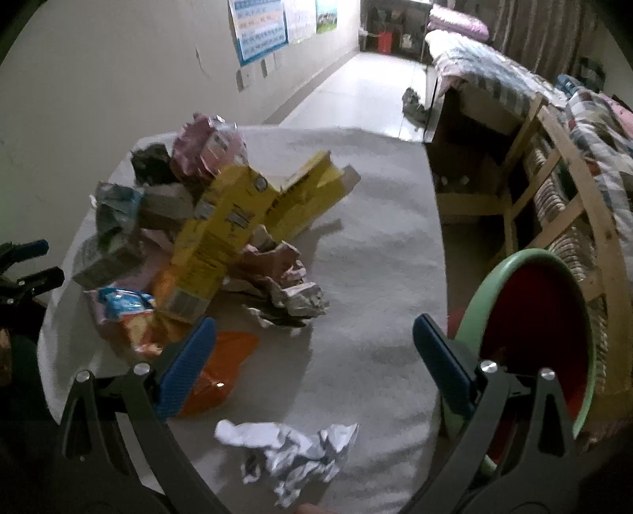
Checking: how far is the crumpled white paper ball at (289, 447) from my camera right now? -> 4.3 in.
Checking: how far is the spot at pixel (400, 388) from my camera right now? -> 6.5 in.
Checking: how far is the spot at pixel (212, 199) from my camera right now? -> 7.1 in.
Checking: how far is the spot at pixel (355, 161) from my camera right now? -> 11.5 in.
